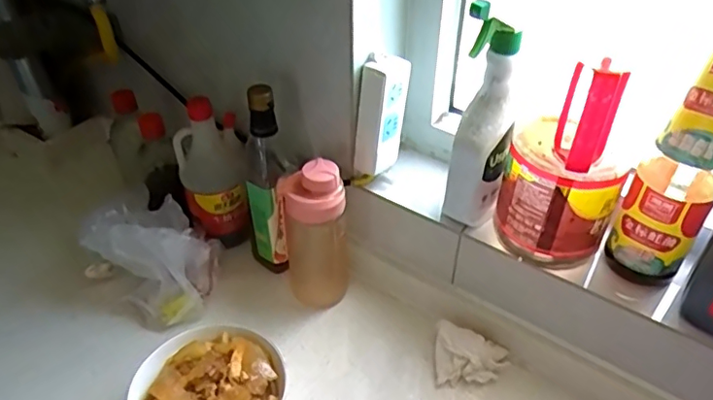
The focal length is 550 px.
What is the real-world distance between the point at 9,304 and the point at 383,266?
0.49m

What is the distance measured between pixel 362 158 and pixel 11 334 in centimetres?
49.3

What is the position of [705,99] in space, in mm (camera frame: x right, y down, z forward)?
(277, -80, 432)

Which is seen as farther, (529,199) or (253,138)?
(253,138)

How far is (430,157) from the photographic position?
725mm

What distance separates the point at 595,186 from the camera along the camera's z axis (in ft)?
1.62

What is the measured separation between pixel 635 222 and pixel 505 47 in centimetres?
20.8

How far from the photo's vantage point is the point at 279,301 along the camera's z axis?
2.315 ft

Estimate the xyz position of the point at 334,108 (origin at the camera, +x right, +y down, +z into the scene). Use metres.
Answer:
(-0.025, -0.107, 0.637)

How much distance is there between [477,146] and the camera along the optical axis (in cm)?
54.5

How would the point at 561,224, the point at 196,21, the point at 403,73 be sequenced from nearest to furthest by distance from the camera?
the point at 561,224, the point at 403,73, the point at 196,21

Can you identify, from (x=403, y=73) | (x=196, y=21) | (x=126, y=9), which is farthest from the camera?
(x=196, y=21)

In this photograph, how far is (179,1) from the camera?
769 mm

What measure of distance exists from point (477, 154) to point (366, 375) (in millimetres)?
286

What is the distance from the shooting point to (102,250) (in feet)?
2.14

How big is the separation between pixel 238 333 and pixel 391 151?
0.27m

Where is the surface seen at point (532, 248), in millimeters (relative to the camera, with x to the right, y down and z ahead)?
(179, 49, 554)

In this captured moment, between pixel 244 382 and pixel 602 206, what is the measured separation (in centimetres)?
38.4

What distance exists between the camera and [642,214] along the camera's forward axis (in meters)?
0.51

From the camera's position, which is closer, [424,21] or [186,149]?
[424,21]

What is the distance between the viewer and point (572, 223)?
0.52 m

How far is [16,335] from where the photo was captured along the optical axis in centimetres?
68.6
